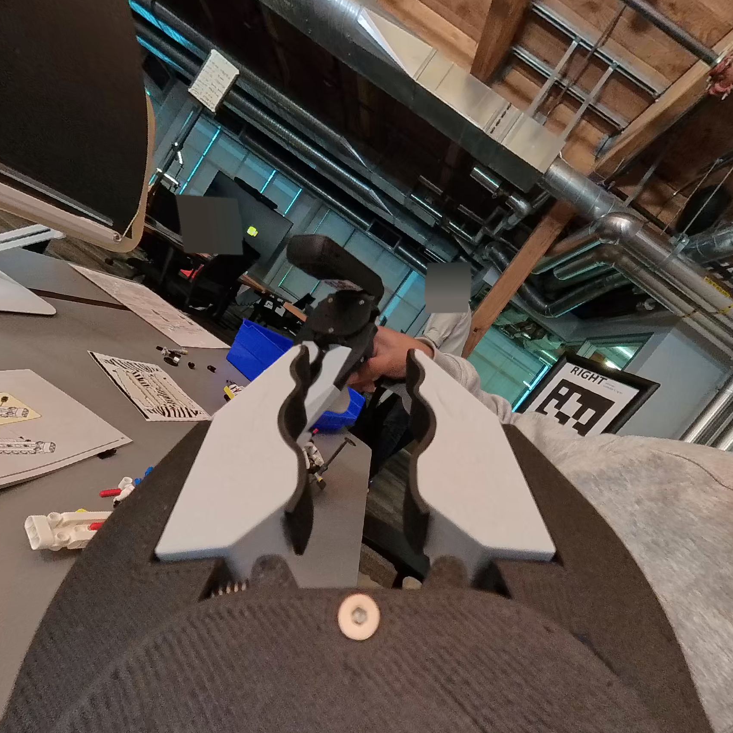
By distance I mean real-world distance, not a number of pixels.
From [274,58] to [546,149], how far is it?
12.895 feet

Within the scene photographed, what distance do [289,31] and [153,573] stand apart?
5350 mm

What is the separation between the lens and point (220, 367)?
2.362 feet

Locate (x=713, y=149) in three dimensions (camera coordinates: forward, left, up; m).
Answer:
(2.572, -2.484, 1.534)

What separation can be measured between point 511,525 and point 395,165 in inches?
214.44

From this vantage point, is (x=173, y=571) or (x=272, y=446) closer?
(x=173, y=571)

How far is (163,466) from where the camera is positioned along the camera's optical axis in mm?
78

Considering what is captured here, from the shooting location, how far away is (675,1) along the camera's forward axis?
2.06m

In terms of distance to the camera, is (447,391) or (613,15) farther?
(613,15)

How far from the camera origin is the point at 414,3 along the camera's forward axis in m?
3.02

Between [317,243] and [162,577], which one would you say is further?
[317,243]

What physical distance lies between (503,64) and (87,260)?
13.261ft

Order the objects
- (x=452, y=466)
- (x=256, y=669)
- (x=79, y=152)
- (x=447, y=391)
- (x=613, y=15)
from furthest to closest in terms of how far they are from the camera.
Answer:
(x=613, y=15), (x=79, y=152), (x=447, y=391), (x=452, y=466), (x=256, y=669)

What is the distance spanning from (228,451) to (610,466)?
0.41m

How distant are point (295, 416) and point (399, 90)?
133.40 inches

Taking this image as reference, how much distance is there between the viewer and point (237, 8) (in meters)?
4.14

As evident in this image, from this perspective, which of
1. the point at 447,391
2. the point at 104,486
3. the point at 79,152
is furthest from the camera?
the point at 79,152

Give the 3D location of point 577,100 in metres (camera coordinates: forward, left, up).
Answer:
(2.894, -1.688, 2.117)

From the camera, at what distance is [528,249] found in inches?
122.37

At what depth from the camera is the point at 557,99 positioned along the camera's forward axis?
2937 mm

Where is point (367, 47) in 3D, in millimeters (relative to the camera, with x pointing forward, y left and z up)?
(2583, -3, 2257)

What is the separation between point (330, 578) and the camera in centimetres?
35.1

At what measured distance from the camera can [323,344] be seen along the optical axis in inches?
14.43
